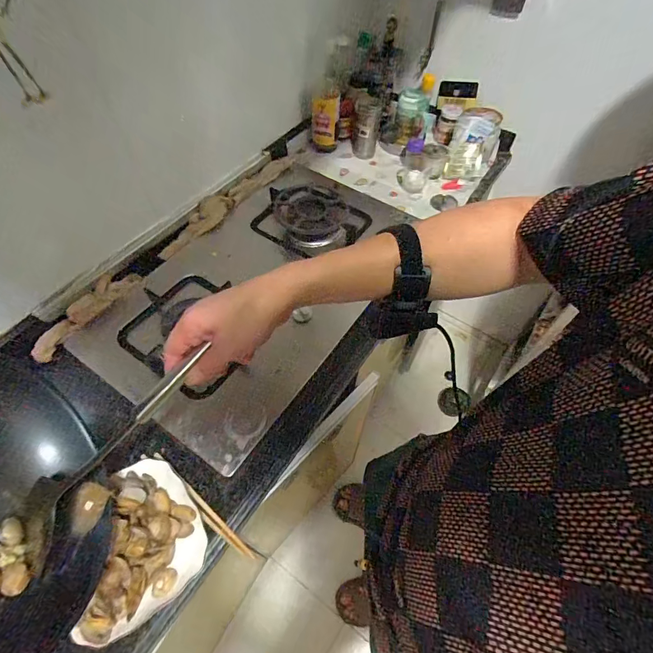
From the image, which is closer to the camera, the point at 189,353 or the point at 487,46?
the point at 189,353

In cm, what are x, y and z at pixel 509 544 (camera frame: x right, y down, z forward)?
(12.2, 14.6, 25.8)

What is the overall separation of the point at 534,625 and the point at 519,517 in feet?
0.192

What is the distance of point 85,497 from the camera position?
48.8 cm

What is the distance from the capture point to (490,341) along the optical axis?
1660mm

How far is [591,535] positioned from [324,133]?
1094 mm

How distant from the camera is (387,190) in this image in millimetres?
1029

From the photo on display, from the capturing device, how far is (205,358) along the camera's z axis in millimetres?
380

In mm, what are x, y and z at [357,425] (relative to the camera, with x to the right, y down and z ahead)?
(115, 374, 1464)

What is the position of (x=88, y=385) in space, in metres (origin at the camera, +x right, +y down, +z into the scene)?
(-0.420, 0.103, 0.682)

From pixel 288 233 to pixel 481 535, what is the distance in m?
0.761

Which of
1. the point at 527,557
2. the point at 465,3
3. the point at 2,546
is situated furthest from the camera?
the point at 465,3

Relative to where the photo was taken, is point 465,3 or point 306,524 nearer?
point 465,3

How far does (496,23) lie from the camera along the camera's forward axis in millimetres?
898

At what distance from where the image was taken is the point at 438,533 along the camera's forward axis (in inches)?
12.24

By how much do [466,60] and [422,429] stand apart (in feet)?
3.936

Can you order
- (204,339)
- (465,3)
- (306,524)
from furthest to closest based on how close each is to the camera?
(306,524)
(465,3)
(204,339)

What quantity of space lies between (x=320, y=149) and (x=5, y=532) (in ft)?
3.458

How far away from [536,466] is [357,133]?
40.28 inches

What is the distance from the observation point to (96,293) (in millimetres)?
790

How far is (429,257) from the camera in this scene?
0.368 meters

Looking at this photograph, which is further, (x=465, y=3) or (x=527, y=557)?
(x=465, y=3)

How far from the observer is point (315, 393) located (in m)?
0.707
